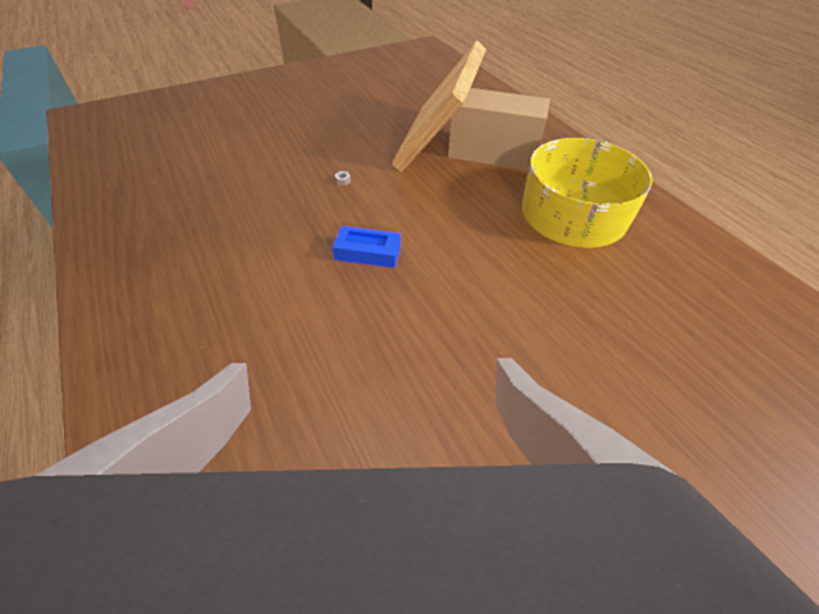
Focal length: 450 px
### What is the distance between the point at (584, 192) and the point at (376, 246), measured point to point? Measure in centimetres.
25.8 cm

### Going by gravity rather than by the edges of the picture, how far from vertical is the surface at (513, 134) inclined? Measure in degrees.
0 deg

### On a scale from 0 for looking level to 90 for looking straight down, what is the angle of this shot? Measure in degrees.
50 deg

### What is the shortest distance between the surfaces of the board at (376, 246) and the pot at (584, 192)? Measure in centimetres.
14.4 cm

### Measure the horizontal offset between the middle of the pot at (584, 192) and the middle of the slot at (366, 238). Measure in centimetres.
23.9 cm

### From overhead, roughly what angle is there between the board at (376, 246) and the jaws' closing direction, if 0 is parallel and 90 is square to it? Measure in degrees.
11 deg

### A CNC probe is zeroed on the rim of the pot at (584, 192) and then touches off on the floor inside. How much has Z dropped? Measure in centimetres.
4.9 cm

